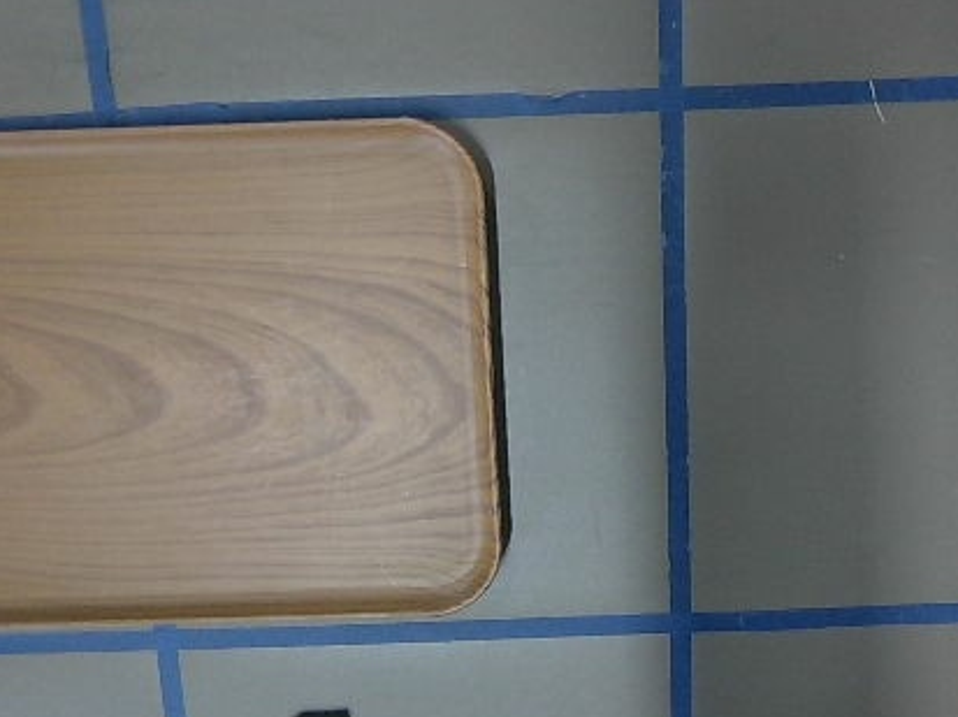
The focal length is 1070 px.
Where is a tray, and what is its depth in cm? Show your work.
Position in the image: (170, 367)
Endpoints: (160, 129), (173, 619)
Span in the image = sqrt((173 - 160)^2 + (619 - 129)^2) = 490 px
Actual span: about 22.4 cm
Distance from the camera = focal length * actual span / span in the image = 1070 * 22.4 / 490 = 48.9 cm
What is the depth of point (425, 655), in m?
0.505
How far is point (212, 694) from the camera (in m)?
0.509
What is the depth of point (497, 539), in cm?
48.4
